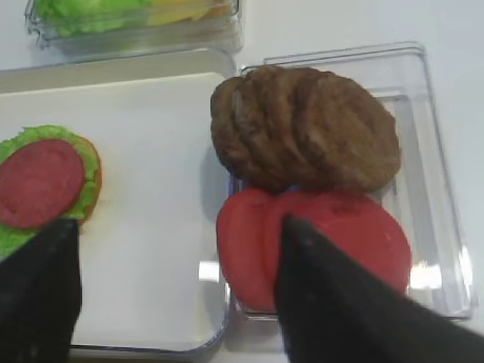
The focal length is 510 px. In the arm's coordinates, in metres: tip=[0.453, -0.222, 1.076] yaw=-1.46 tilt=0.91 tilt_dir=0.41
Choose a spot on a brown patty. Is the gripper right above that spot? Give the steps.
Brown patty: pixel (343, 129)
Spot straight below the gripper: (311, 359)
Gap right in the image ≈ 0.043 m
Gap up in the image ≈ 0.140 m
Image right, in the arm's axes = (cos(yaw), sin(yaw)) = (cos(-1.46), sin(-1.46)) = (0.111, -0.994)
Image up, in the arm's axes = (-sin(yaw), cos(yaw)) = (0.994, 0.111)
Move = gap right × image right + gap up × image up = 0.043 × (0.111, -0.994) + 0.140 × (0.994, 0.111) = (0.144, -0.027) m
Goal = tip + move = (0.453, -0.222) + (0.144, -0.027) = (0.597, -0.249) m
Distance to move = √(0.144² + (-0.027)²) = 0.147 m
Lined up (within 0.02 m)? 0.147 ≥ 0.02, so no
